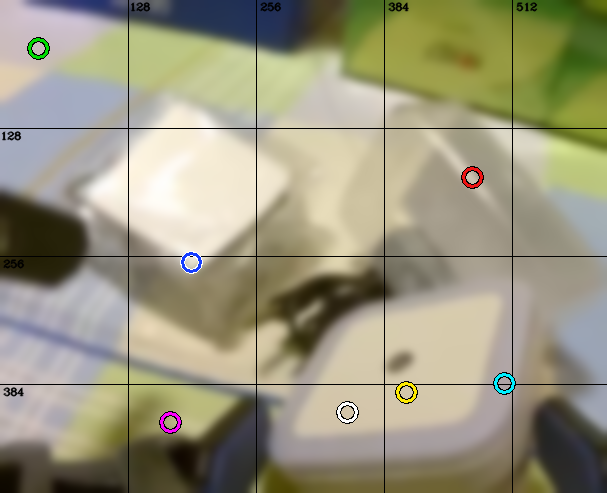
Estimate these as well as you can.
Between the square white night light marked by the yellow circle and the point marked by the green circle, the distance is 35.8 centimetres.
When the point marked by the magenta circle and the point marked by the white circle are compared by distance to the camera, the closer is the point marked by the white circle.
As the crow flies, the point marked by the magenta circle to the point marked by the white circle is 7.4 centimetres.
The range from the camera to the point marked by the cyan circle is 12.0 centimetres.
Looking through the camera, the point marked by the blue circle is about 20.3 centimetres away.
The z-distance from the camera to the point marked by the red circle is 19.1 centimetres.
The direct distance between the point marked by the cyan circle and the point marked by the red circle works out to 8.7 centimetres.
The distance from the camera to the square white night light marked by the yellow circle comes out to 13.1 centimetres.
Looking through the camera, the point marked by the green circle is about 38.2 centimetres away.
